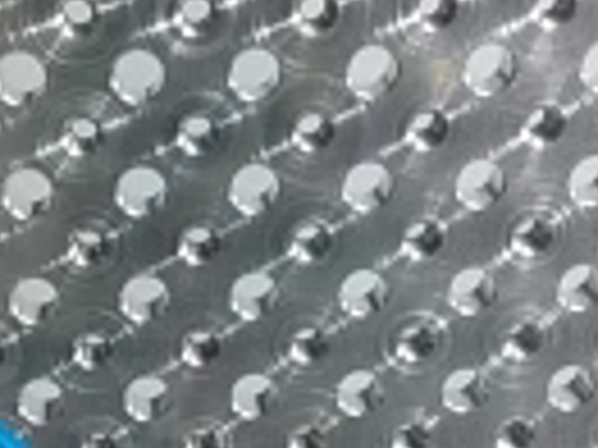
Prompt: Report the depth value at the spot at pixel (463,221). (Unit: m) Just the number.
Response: 0.246

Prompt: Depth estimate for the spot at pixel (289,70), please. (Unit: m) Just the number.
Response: 0.235

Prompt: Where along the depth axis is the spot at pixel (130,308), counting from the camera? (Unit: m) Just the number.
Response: 0.245

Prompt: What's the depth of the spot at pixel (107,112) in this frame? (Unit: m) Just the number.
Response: 0.234

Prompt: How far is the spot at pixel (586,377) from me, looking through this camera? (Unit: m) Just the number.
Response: 0.258

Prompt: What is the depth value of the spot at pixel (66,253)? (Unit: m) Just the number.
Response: 0.240

